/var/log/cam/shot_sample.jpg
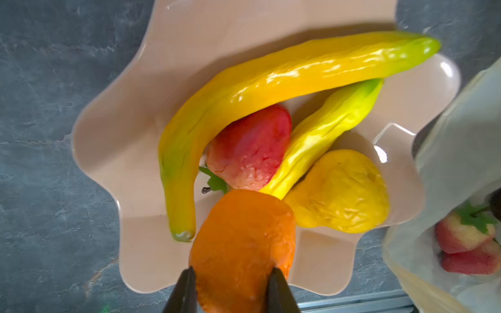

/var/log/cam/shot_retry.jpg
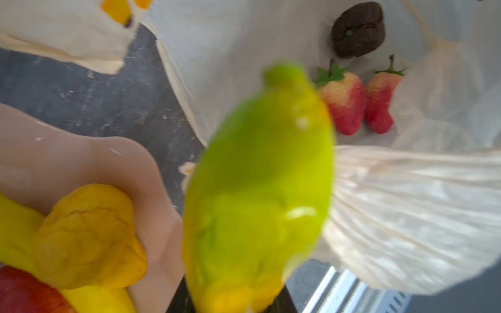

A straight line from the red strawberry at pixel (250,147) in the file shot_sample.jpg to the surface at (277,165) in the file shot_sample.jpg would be 2.9cm long.
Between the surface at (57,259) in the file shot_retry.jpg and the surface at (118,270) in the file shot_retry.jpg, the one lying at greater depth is the surface at (118,270) in the file shot_retry.jpg.
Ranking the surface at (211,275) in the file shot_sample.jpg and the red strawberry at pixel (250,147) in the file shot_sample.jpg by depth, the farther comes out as the red strawberry at pixel (250,147) in the file shot_sample.jpg.
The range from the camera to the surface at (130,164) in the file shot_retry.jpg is 15.7cm.
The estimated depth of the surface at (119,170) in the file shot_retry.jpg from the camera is 16.1cm.
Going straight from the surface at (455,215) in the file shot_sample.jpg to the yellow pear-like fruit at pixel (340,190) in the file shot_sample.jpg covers 25.8cm.
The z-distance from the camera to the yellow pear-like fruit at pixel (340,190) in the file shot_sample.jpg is 16.5cm.
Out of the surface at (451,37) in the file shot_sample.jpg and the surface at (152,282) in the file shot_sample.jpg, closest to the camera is the surface at (152,282) in the file shot_sample.jpg.
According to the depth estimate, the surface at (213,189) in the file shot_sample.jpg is 16.7cm from the camera.
